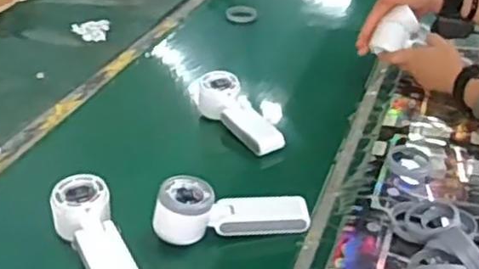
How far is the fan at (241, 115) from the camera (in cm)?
93.5
